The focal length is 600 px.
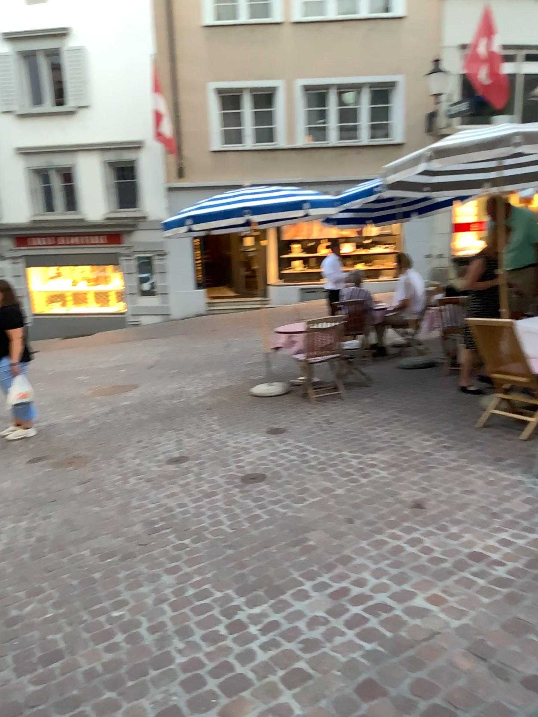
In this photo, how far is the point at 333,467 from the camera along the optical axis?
166 inches

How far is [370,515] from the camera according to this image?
3.38 meters

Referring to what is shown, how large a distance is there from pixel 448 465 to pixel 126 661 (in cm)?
250

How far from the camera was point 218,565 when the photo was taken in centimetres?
300

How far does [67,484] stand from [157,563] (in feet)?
5.49

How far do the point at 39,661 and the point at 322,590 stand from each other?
1.20 meters

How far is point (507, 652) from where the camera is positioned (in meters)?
2.12

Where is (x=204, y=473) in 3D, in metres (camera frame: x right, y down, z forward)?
(-0.46, 0.90, 4.39)

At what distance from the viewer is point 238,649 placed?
2.32m

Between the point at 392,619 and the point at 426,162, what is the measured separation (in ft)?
11.1

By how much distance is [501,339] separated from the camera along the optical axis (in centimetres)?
457

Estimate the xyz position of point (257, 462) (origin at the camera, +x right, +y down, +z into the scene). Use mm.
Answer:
(-76, 841, 4508)

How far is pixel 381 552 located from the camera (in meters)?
2.94

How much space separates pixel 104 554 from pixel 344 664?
5.32 ft

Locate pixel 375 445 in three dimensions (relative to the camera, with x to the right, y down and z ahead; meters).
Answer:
(0.83, 0.73, 4.60)

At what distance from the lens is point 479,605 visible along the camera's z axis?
240cm

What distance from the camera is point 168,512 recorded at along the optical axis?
374 cm
